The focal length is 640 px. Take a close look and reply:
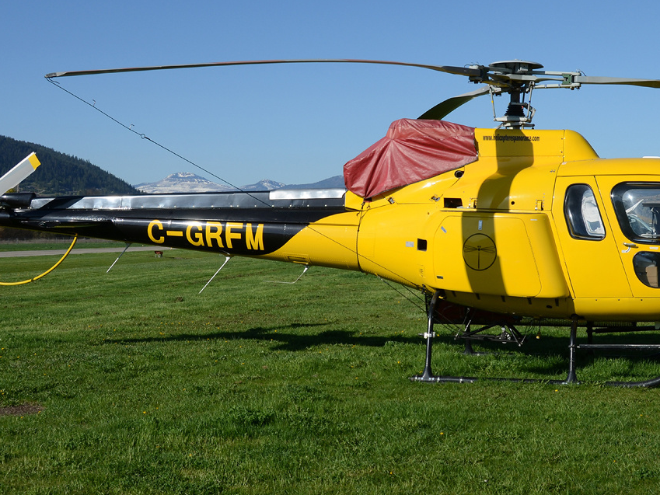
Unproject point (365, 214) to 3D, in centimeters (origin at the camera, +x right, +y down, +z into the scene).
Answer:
(59, -53, 1035)

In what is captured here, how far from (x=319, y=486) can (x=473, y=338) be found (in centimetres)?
493

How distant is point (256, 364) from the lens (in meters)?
10.3

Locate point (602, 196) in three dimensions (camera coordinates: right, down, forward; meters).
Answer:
(3.75, -0.70, 8.51)

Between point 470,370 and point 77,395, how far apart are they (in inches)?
216

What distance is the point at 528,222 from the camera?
8535mm

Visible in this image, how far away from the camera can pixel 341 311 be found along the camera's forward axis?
16.3 meters

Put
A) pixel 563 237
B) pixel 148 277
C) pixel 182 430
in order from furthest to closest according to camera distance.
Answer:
pixel 148 277 > pixel 563 237 > pixel 182 430

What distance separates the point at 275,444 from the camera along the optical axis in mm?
6580

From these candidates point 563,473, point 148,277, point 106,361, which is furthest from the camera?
point 148,277

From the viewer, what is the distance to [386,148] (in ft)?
33.2

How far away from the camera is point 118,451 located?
651cm

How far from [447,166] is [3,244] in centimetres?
7482

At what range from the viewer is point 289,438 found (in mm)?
6794

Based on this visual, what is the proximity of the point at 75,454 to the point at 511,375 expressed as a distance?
5.82m

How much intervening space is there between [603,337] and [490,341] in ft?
8.49

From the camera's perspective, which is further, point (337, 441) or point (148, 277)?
point (148, 277)

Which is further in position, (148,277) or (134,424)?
(148,277)

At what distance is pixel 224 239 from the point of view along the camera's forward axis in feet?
38.0

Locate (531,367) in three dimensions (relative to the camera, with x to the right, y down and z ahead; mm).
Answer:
(3081, 1829, 9612)

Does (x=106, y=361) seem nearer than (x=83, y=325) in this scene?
Yes

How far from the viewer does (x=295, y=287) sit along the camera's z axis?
22.0 meters

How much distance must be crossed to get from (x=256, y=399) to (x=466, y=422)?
8.77ft
